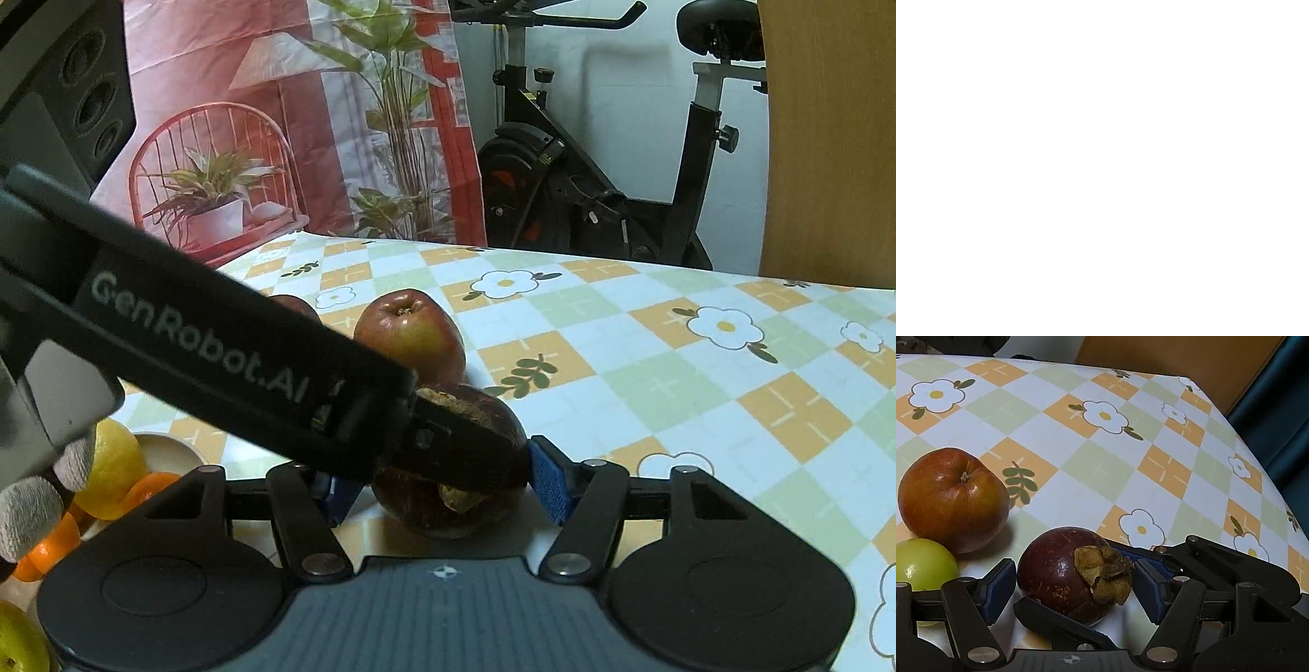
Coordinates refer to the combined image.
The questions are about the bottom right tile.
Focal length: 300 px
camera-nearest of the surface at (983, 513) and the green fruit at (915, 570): green fruit at (915, 570)
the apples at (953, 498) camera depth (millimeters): 136
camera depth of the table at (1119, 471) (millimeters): 272
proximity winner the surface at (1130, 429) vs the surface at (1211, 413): surface at (1130, 429)
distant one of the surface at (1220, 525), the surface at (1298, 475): surface at (1298, 475)
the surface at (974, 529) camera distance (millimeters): 146
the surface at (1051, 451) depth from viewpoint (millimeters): 252
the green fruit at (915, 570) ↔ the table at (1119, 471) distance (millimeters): 194
